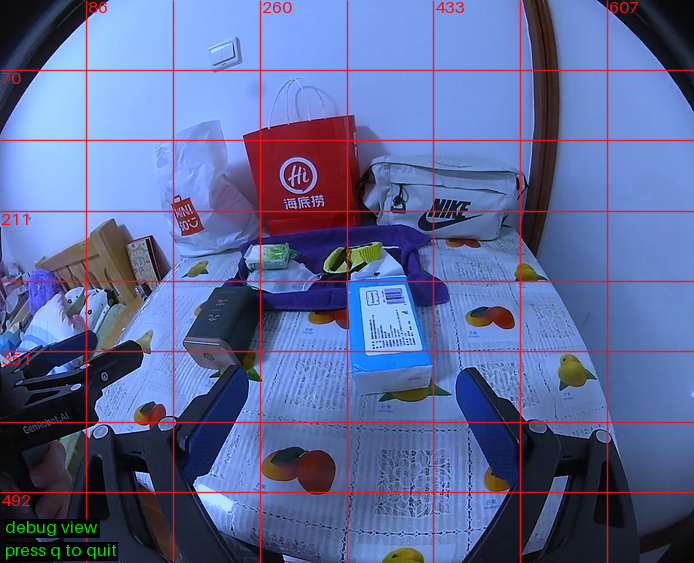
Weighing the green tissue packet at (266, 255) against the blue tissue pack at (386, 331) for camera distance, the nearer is the blue tissue pack.
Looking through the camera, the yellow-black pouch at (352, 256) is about 0.470 m away.
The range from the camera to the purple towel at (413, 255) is 0.465 m.
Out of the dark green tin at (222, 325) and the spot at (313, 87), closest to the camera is the dark green tin at (222, 325).
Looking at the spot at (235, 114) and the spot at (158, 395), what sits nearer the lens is the spot at (158, 395).
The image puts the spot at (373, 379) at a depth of 0.285 m.
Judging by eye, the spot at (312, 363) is 0.354 m from the camera.
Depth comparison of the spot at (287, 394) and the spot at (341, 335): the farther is the spot at (341, 335).
